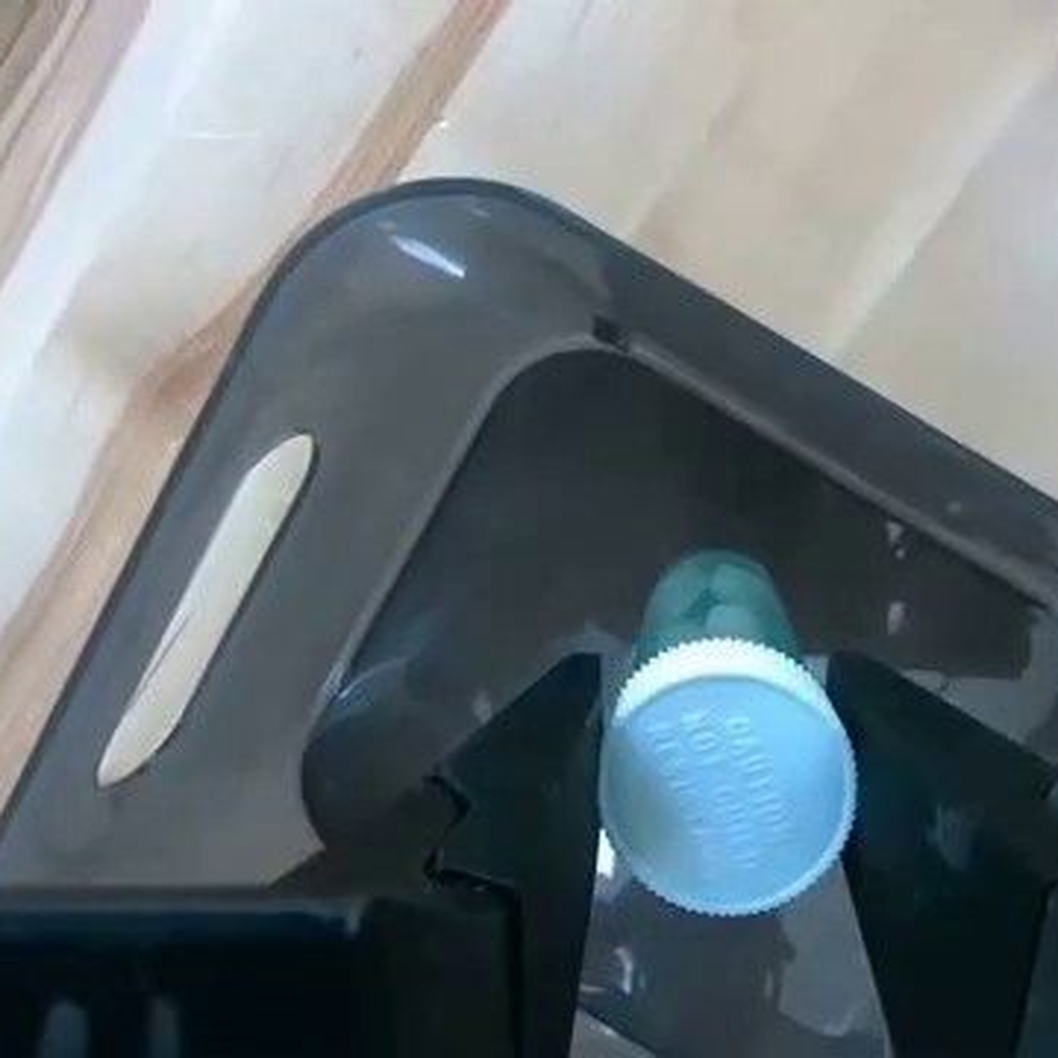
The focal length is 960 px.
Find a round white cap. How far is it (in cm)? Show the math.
Position in the image: (727, 759)
Opposite edges: (727, 639), (727, 915)
Size in the image = 915 - 639 = 276 px
Actual size ≈ 2.6 cm
Depth = focal length * actual size / size in the image = 960 * 2.6 / 276 = 9.0 cm
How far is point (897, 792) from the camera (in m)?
0.081
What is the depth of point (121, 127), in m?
0.191
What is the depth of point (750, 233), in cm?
18.0
